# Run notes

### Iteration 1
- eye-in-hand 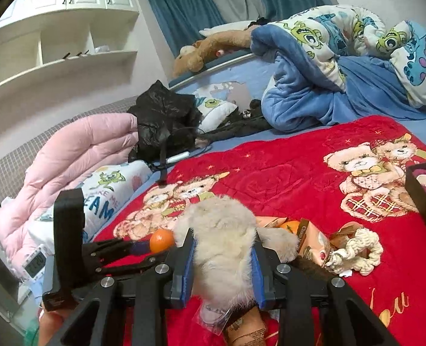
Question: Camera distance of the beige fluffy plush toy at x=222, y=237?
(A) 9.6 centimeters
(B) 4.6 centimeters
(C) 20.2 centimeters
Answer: (A) 9.6 centimeters

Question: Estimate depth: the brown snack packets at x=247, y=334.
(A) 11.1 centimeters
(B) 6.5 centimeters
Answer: (A) 11.1 centimeters

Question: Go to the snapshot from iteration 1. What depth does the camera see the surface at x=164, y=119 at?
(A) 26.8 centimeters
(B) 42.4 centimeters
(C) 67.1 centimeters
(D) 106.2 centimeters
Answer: (D) 106.2 centimeters

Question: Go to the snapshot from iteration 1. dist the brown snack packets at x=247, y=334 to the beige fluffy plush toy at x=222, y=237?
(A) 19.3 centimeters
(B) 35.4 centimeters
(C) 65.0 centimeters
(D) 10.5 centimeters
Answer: (D) 10.5 centimeters


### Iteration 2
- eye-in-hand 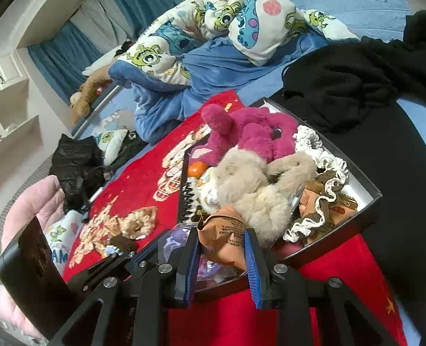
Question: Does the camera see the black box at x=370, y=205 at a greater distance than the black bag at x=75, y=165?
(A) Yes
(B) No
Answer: (B) No

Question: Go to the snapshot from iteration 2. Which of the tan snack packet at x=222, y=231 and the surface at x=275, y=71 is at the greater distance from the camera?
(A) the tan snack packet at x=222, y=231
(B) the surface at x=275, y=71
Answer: (B) the surface at x=275, y=71


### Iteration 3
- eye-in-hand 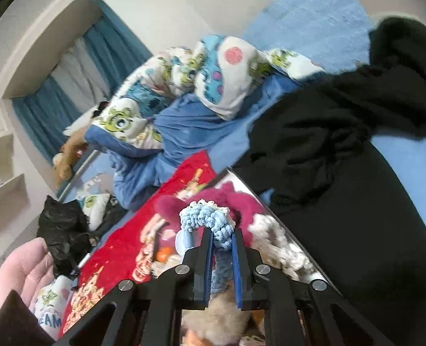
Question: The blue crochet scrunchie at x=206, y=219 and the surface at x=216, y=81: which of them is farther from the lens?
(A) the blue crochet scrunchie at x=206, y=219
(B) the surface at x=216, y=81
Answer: (B) the surface at x=216, y=81

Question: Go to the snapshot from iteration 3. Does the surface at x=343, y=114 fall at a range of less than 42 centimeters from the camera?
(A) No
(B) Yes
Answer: (B) Yes

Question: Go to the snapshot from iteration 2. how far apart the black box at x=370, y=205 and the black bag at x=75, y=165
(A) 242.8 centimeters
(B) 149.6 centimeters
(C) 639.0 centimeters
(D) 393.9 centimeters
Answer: (B) 149.6 centimeters

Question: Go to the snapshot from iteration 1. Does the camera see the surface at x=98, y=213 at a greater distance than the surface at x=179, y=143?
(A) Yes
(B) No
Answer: (B) No

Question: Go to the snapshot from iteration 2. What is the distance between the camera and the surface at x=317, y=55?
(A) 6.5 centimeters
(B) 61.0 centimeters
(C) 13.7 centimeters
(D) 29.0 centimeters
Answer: (D) 29.0 centimeters

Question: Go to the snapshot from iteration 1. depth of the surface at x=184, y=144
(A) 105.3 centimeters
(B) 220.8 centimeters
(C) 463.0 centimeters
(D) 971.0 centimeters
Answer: (A) 105.3 centimeters

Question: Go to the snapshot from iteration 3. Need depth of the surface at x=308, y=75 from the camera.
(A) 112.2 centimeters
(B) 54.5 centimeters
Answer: (B) 54.5 centimeters

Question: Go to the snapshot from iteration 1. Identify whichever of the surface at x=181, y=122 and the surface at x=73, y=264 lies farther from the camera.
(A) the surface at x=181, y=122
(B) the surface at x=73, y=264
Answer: (A) the surface at x=181, y=122

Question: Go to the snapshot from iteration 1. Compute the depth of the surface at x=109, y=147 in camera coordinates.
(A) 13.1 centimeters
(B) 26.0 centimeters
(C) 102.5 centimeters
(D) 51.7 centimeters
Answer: (C) 102.5 centimeters

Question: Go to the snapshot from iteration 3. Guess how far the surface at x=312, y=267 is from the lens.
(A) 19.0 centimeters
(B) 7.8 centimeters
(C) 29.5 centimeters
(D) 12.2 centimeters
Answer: (D) 12.2 centimeters

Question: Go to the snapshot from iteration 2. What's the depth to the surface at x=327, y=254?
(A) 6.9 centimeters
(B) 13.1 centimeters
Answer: (B) 13.1 centimeters

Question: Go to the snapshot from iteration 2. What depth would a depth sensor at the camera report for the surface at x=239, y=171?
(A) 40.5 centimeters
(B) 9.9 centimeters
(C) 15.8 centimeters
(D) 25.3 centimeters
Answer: (C) 15.8 centimeters

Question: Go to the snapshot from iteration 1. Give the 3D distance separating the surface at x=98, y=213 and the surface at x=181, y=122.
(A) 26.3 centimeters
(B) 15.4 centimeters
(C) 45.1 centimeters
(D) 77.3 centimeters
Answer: (D) 77.3 centimeters

